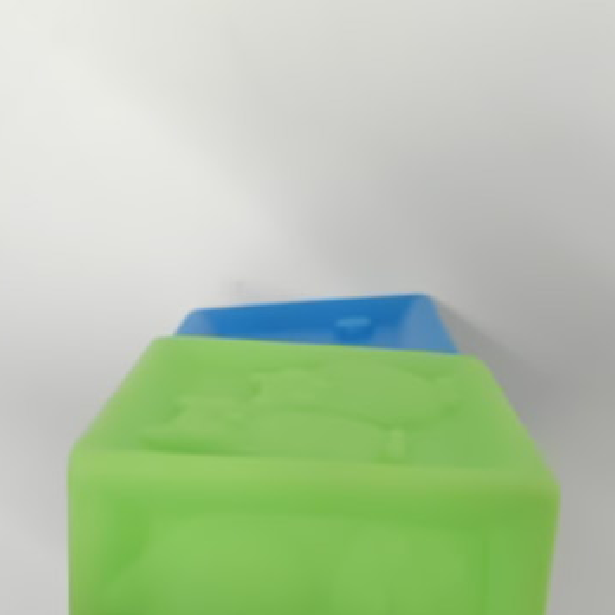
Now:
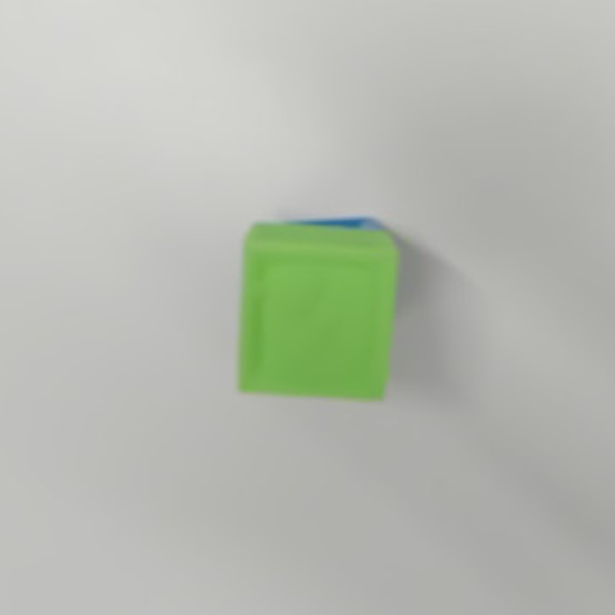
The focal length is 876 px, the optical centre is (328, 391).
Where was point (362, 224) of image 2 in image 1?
[408, 313]
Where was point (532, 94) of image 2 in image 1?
out of view
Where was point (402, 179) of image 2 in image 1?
[492, 215]
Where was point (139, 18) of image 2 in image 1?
out of view
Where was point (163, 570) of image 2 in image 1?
out of view
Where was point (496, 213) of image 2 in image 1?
out of view
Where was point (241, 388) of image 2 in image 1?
out of view
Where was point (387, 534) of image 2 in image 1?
out of view
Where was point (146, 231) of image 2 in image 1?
out of view
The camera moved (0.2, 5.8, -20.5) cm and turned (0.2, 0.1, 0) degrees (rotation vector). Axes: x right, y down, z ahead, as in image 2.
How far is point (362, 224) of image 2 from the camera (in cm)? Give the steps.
In image 1: (408, 313)
Lens distortion: small
Corrected for the turn = (408, 313) rotated by (-0.2, -0.1, 0) degrees = (406, 316)
Shift in y = 316 - 224 = 92 px
Pixels from centre = 316 - 391 = -75 px
Depth = (focal length * move down - pixels from centre * move ahead) / shift = (876 * 5.8 - (-75) * (-20.5)) / 92 = (5080.8 - 1537.5) / 92 = 3543.3 / 92 = 38.5 cm
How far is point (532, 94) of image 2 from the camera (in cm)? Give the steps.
In image 1: out of view, so can't triangulate
Depth: about 38.7 cm
